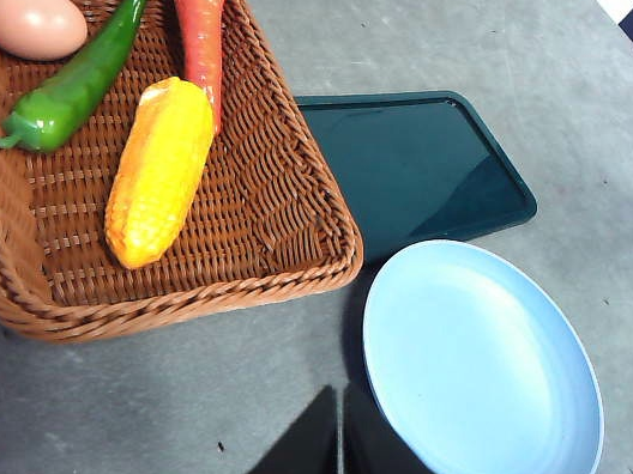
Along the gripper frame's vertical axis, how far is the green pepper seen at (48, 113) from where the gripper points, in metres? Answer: 0.046 m up
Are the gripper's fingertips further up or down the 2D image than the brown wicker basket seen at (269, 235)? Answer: down
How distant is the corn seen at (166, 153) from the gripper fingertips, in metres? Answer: 0.231 m
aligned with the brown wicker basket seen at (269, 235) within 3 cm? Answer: no
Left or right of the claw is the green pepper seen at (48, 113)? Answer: left
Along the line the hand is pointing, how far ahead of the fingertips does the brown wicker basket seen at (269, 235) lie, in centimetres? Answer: 24.4 cm
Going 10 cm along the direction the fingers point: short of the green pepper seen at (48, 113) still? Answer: yes
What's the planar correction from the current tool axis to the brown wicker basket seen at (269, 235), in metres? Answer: 0.049 m left, 0.035 m down
